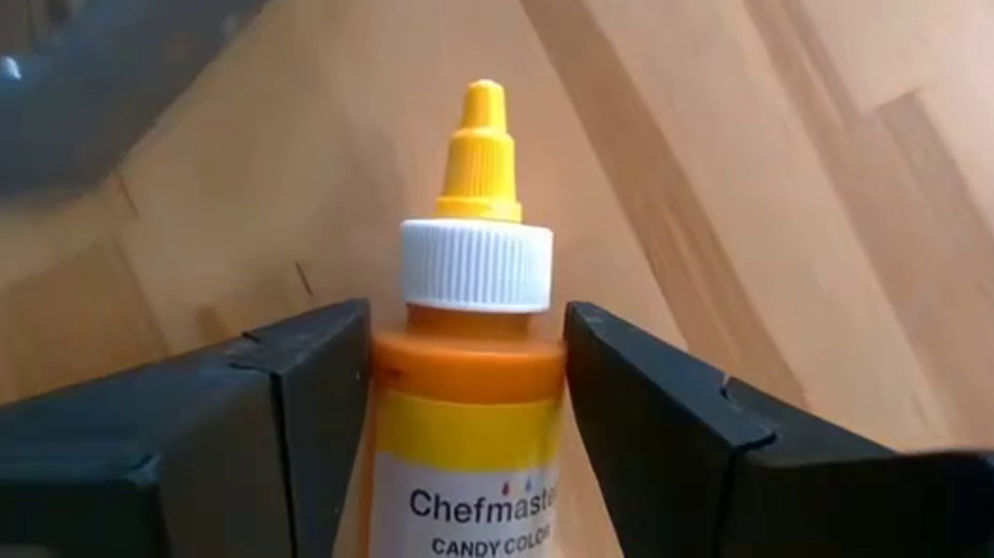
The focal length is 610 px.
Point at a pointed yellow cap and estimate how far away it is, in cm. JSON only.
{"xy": [480, 145], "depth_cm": 9.9}
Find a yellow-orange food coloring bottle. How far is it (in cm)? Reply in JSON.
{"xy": [466, 350], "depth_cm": 9.1}
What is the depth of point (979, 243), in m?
0.126
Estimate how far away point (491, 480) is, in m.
0.090
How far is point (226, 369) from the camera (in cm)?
6.7
